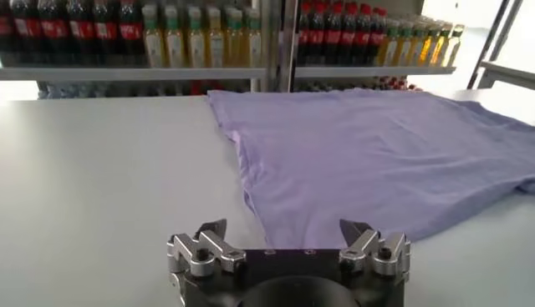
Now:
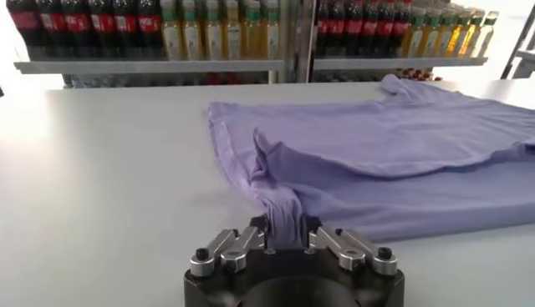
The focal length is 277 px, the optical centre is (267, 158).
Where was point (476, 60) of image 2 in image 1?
[446, 69]
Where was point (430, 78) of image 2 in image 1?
[404, 85]
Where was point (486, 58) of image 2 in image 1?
[454, 68]
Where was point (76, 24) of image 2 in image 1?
[53, 30]
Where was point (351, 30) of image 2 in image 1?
[330, 40]
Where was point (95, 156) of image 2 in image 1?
[84, 168]
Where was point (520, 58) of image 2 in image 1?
[484, 68]
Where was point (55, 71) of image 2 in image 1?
[29, 78]
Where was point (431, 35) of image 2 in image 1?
[405, 45]
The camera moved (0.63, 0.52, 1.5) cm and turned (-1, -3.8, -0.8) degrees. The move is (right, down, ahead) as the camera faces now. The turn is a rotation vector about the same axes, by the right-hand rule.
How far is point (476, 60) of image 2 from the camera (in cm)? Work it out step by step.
Match in image 1: (446, 69)
Lens distortion: small
Corrected for the turn = (446, 69) rotated by (1, 3.8, 0.8) degrees = (476, 62)
Shift in y = 62 - 60 = 2 px, too small to triangulate
Depth by eye ≈ 124.4 cm
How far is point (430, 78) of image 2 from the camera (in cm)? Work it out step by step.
Match in image 1: (404, 85)
Lens distortion: small
Corrected for the turn = (404, 85) rotated by (1, 3.8, 0.8) degrees = (430, 79)
Shift in y = 79 - 78 = 1 px, too small to triangulate
Depth by eye ≈ 137.1 cm
